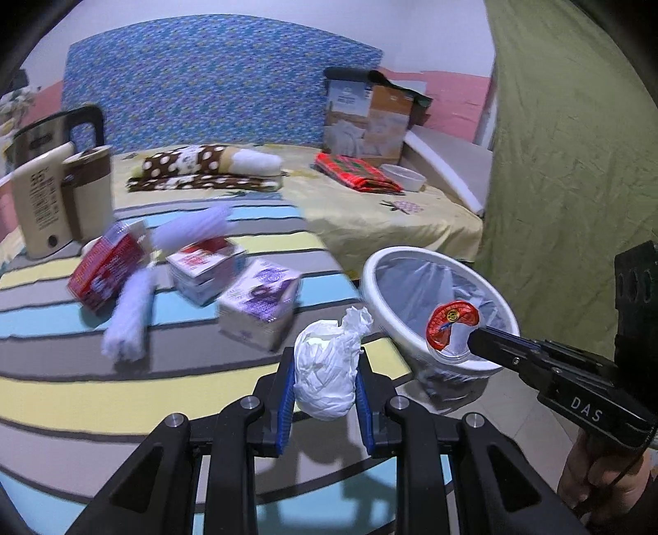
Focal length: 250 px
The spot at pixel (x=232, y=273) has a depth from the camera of 25cm.
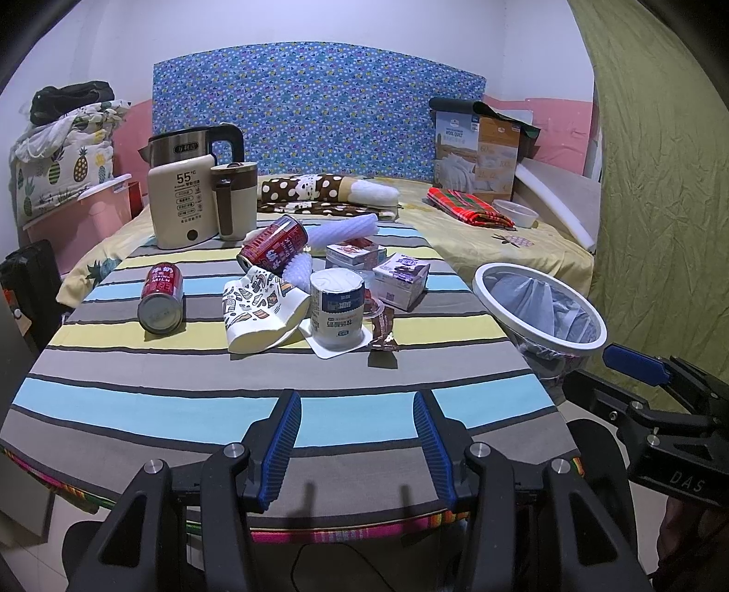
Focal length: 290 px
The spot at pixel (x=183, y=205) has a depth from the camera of 41cm.
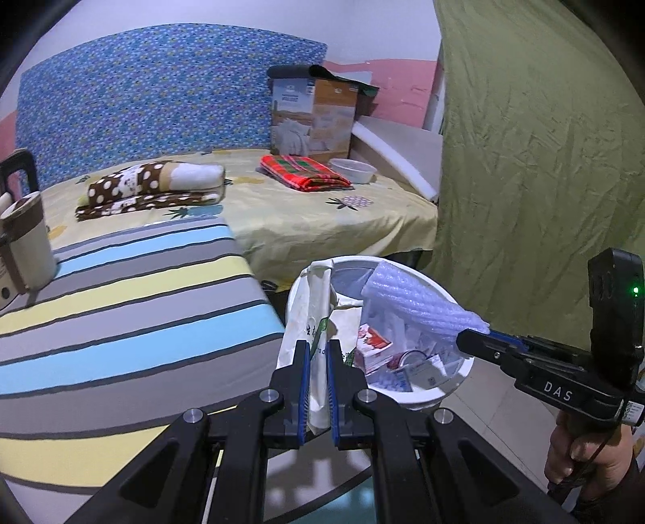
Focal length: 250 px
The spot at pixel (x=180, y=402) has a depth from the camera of 16cm.
